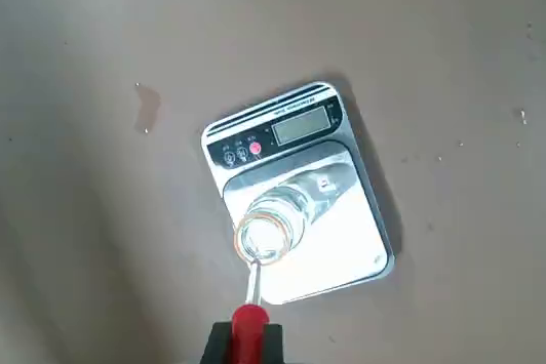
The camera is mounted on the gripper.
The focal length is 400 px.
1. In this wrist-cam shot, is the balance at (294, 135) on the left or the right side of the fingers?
right
